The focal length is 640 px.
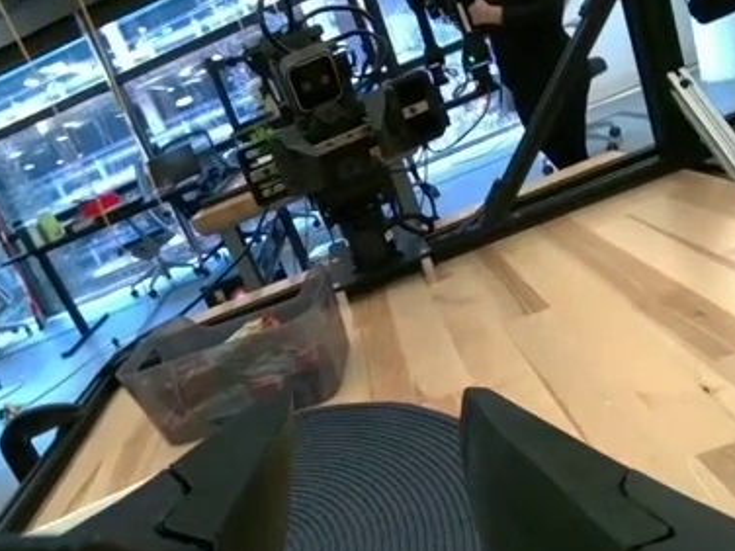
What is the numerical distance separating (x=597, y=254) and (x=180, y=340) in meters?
0.425

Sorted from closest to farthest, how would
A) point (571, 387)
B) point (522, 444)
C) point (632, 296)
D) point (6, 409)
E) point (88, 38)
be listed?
point (522, 444) < point (571, 387) < point (632, 296) < point (6, 409) < point (88, 38)

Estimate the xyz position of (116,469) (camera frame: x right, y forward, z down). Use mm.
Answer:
(-234, 564, 181)

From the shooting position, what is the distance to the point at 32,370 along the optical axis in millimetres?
3973

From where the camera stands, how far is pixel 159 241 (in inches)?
165.60

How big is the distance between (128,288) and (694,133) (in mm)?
4139

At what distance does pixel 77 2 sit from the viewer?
414.9cm

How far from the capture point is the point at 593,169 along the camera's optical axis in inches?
32.12

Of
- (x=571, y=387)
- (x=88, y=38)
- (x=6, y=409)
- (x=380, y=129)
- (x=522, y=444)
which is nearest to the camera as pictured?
(x=522, y=444)

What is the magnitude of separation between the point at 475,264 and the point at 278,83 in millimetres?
291

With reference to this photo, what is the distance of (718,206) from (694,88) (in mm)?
153

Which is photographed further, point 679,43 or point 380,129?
point 679,43

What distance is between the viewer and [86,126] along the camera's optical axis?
14.497 ft

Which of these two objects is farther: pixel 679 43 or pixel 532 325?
pixel 679 43

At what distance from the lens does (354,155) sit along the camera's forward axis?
1.991 feet

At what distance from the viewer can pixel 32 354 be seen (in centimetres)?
428.8

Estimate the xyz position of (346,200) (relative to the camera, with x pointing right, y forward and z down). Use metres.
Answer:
(-0.025, 0.725, -0.085)

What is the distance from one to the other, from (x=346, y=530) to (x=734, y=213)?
460mm

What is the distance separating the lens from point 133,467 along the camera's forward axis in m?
0.555

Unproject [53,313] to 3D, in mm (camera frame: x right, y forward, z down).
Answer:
(-2296, 4461, 276)

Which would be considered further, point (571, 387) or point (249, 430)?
point (571, 387)

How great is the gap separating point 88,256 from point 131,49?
1.452m

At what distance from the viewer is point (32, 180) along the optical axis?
4.472 m
